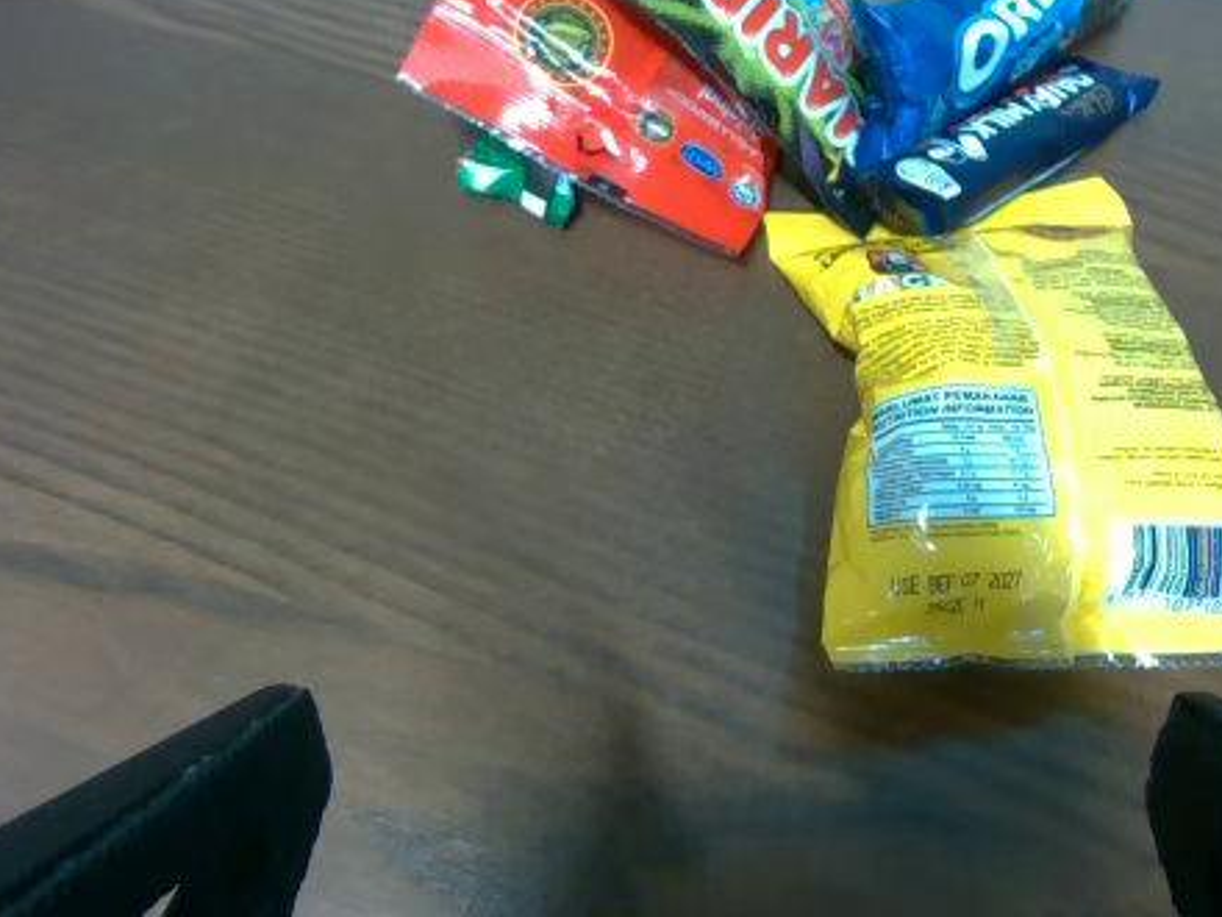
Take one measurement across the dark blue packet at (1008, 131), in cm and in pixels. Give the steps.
True span ~ 3.0 cm
Edges: (992, 103), (1038, 182)
Span in pixels = sqrt((1038 - 992)**2 + (182 - 103)**2) = 91 px
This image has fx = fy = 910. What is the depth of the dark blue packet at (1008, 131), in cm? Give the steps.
Depth = focal length * true span / span in pixels = 910 * 3.0 / 91 = 30.0 cm
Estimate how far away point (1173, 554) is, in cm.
19.7
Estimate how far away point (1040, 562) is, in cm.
19.2
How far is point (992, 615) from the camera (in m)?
0.193
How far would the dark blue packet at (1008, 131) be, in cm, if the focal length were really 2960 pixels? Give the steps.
Depth = focal length * true span / span in pixels = 2960 * 3.0 / 91 = 97.6 cm
